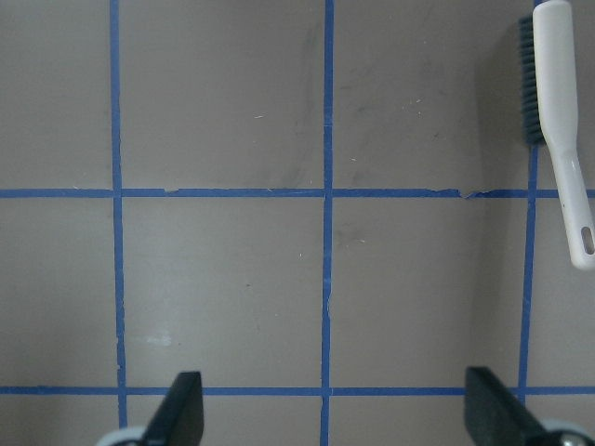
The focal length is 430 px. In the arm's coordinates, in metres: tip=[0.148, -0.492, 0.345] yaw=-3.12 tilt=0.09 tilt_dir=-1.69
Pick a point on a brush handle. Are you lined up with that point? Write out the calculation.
Brush handle: pixel (567, 167)
Going straight down, the gripper lands at: (308, 269)
Offset right in the picture ≈ 0.264 m
Offset up in the picture ≈ 0.106 m
Picture right, in the arm's axes = (cos(yaw), sin(yaw)) = (cos(-3.12), sin(-3.12)) = (-1.000, -0.022)
Picture up, in the arm's axes = (-sin(yaw), cos(yaw)) = (0.022, -1.000)
Move = offset right × picture right + offset up × picture up = 0.264 × (-1.000, -0.022) + 0.106 × (0.022, -1.000) = (-0.262, -0.112) m
Goal = tip + move = (0.148, -0.492) + (-0.262, -0.112) = (-0.114, -0.604) m
Length of the move = √((-0.262)² + (-0.112)²) = 0.285 m
Lined up (within 0.02 m)? 0.285 ≥ 0.02, so no
